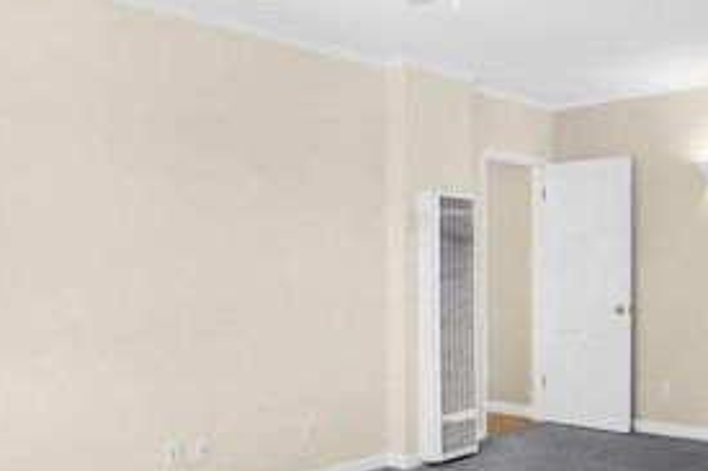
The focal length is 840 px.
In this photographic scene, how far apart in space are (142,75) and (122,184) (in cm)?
55

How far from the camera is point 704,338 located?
5.69 m

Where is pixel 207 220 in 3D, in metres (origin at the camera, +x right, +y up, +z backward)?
(-0.73, 0.08, -4.55)

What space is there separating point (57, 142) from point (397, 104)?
2137mm

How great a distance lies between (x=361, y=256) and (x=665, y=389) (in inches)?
99.6

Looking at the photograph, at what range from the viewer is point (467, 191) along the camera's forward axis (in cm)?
577

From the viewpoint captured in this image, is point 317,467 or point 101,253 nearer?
point 101,253

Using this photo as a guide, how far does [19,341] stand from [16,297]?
0.19m

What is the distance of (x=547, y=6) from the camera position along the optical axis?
4.22 meters

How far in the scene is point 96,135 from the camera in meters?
4.18

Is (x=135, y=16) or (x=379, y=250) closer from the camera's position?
(x=135, y=16)

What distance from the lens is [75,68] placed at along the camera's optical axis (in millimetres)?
4134

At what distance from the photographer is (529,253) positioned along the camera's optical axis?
6899mm

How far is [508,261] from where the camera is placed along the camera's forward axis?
707 cm

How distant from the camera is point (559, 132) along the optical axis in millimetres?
6708

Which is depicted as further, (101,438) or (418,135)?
(418,135)

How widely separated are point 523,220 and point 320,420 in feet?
9.37

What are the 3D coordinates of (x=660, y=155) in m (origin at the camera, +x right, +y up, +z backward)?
(2.29, 0.60, -6.03)

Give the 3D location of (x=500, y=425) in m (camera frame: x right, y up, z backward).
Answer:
(1.17, -1.50, -6.47)

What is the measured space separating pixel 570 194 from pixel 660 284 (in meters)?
1.00

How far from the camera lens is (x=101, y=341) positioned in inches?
164
